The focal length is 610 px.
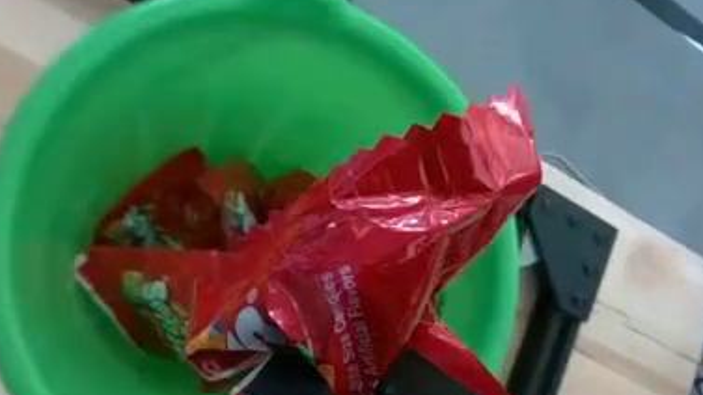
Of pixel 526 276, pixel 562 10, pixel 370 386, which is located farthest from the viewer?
pixel 562 10

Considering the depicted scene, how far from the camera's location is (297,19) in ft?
0.66

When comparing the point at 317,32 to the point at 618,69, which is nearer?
the point at 317,32

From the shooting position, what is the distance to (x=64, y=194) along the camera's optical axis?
20.2 cm

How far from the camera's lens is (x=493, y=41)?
1447 mm

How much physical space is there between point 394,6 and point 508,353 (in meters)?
1.12

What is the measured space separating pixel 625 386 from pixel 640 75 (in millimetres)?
1382

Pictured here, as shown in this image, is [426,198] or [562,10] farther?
[562,10]

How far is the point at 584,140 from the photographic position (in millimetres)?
1499

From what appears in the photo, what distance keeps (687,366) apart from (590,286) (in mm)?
115

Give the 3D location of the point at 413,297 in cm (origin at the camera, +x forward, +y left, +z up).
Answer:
(8.5, -0.8, -1.4)

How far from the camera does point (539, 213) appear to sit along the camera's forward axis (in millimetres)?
359

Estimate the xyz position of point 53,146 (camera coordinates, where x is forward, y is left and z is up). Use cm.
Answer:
(17.7, 8.9, 1.6)

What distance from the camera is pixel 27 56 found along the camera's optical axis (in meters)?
0.29

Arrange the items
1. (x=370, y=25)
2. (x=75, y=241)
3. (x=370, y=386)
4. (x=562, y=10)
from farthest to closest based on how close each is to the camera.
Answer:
(x=562, y=10), (x=75, y=241), (x=370, y=25), (x=370, y=386)

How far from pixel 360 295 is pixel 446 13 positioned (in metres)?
1.41

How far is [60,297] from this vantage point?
0.20 meters

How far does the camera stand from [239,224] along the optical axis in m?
0.26

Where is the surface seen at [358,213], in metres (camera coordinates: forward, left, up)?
(0.088, -0.001, -0.002)

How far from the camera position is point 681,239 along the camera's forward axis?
5.130 feet

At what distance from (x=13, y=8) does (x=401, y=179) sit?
0.913 feet

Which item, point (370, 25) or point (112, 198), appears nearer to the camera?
point (370, 25)

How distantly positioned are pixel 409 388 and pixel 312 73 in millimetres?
167
